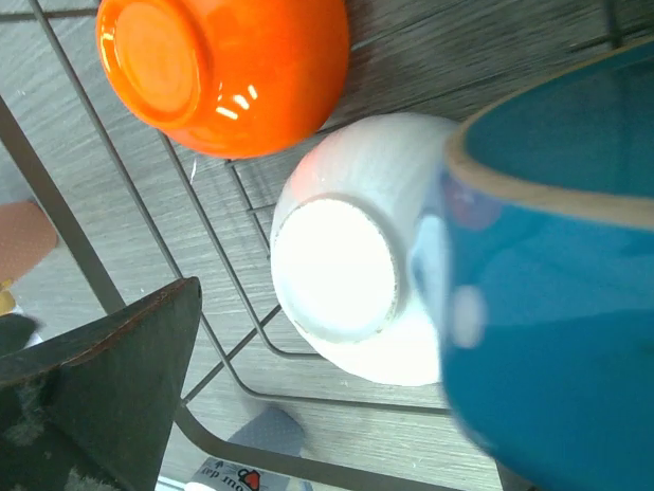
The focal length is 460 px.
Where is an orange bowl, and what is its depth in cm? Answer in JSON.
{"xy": [226, 54], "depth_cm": 16.2}
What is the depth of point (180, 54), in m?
0.164
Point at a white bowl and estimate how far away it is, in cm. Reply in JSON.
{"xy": [355, 191], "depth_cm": 15.8}
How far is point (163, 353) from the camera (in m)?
0.120
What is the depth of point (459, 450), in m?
0.314
